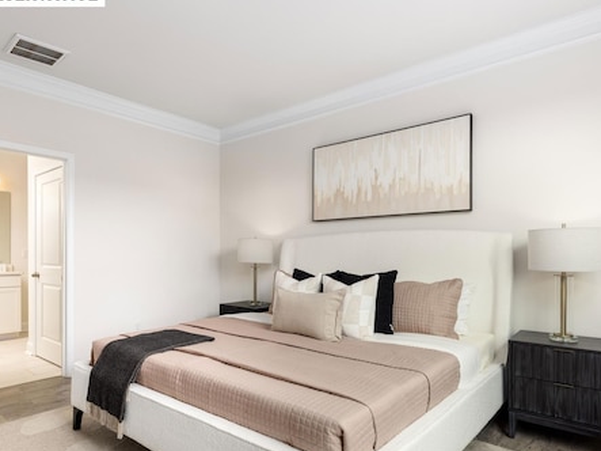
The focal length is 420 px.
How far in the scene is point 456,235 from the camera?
3193 mm

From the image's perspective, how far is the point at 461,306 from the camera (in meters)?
2.93

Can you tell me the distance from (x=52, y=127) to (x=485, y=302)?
3.82 m

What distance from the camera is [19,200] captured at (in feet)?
19.0

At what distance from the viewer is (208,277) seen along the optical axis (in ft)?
16.2

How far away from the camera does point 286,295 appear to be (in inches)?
113

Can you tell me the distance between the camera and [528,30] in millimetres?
2997

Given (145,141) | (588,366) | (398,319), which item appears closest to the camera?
(588,366)

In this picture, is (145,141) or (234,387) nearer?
(234,387)

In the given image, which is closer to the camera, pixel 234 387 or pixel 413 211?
pixel 234 387

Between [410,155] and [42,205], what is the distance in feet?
12.3

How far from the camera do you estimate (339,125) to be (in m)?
4.06

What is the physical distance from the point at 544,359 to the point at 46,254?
4.42 m

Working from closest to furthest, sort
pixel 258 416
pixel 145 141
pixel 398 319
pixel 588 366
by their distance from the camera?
1. pixel 258 416
2. pixel 588 366
3. pixel 398 319
4. pixel 145 141

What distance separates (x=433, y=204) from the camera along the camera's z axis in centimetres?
341

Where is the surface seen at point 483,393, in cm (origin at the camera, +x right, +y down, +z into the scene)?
(104, 96, 242)

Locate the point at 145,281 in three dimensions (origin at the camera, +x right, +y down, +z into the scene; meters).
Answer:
(-1.63, 0.60, 4.26)

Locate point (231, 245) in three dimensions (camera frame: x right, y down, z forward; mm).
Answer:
(-842, 243, 4966)

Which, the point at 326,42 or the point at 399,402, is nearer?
the point at 399,402

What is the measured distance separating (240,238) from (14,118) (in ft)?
7.91

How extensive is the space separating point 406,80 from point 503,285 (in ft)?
5.92

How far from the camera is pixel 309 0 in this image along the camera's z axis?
2581mm

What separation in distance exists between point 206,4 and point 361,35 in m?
1.08
